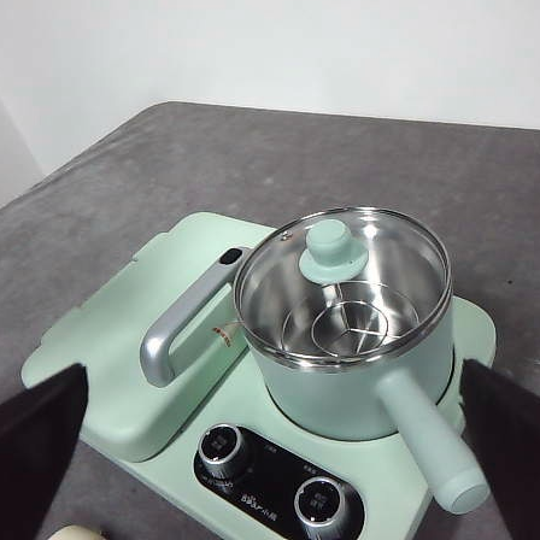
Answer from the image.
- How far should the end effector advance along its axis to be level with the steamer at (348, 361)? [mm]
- 184mm or so.
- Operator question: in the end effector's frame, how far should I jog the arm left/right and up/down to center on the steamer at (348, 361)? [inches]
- It's 1.8in to the right and 4.5in down in the gripper's frame.
